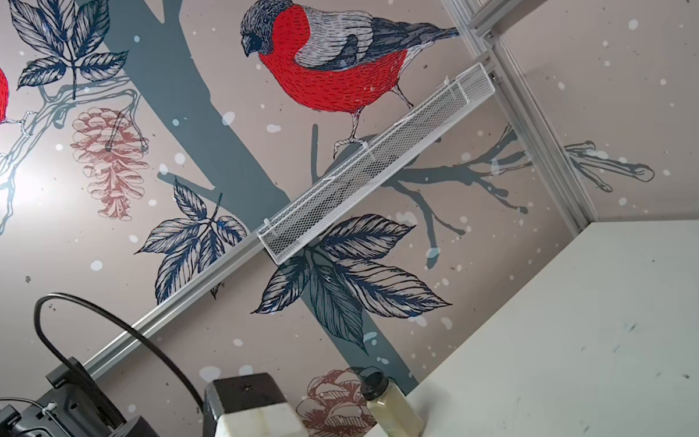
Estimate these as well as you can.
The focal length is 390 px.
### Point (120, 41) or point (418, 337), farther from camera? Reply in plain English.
Probably point (418, 337).

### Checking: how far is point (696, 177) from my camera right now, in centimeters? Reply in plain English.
61.1 cm, roughly.

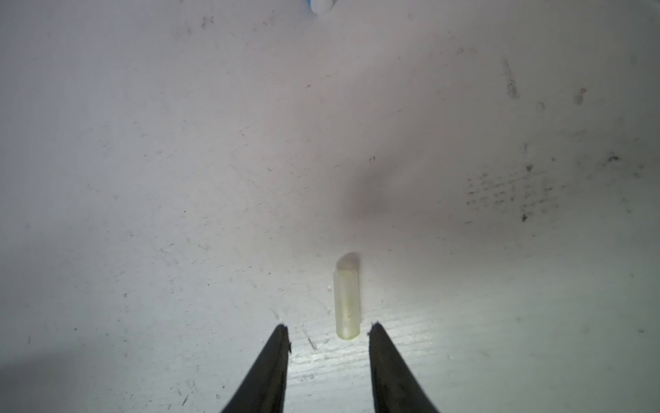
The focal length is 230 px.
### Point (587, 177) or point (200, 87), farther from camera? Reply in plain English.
Probably point (200, 87).

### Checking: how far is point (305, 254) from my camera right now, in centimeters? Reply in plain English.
15.8 cm, roughly.

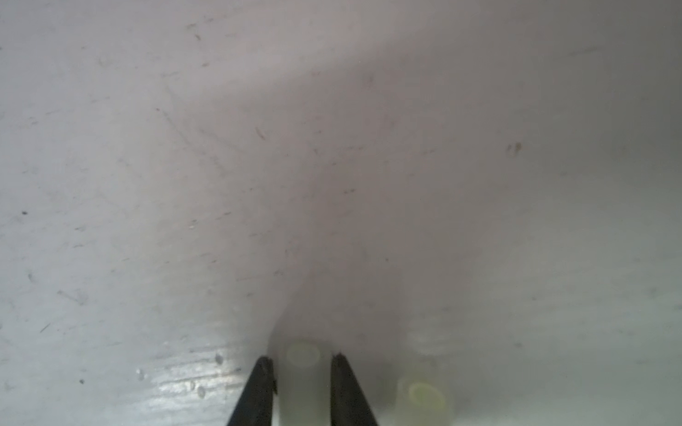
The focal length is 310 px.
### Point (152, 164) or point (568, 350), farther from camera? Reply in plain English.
Probably point (568, 350).

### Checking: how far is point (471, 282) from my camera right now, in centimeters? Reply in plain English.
9.9 cm, roughly.

